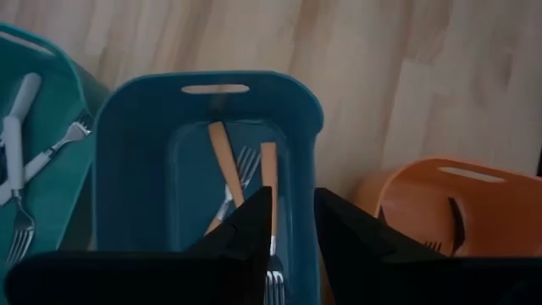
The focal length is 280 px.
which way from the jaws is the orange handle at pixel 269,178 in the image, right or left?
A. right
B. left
B
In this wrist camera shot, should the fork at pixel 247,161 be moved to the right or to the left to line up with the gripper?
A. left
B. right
B
